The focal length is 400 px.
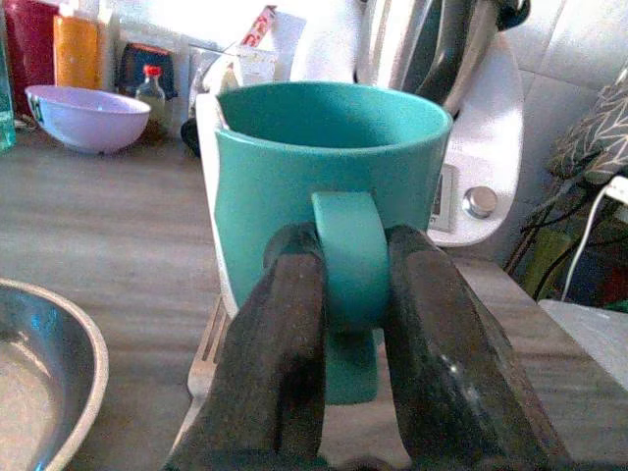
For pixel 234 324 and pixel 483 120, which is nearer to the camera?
pixel 234 324

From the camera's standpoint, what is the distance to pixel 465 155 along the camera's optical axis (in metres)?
0.450

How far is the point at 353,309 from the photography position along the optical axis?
0.078 metres

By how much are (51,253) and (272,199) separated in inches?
9.68

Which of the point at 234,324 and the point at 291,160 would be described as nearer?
the point at 234,324

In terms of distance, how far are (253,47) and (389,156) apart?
56.9 centimetres

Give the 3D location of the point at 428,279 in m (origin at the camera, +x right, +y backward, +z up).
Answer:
(0.020, -0.070, -0.009)

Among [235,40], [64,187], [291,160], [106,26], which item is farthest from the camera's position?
[235,40]

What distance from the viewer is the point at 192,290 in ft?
0.879

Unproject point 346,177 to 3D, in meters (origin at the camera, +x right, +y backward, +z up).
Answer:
(0.008, -0.092, 0.012)

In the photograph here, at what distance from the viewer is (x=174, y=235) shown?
13.24 inches

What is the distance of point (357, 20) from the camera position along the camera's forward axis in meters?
0.498

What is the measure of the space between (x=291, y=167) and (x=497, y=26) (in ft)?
1.445

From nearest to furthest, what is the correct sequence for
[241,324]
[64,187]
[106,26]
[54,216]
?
[241,324], [54,216], [64,187], [106,26]

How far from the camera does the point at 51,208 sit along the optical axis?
33.5 cm

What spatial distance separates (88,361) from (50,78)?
0.539 meters

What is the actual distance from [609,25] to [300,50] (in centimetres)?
54.6

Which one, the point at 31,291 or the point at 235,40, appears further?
the point at 235,40

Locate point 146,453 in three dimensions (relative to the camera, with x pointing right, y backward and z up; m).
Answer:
(-0.066, -0.159, -0.090)

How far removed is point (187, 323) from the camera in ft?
0.773

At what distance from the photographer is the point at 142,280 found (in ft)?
0.880

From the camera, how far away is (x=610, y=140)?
56.8 centimetres
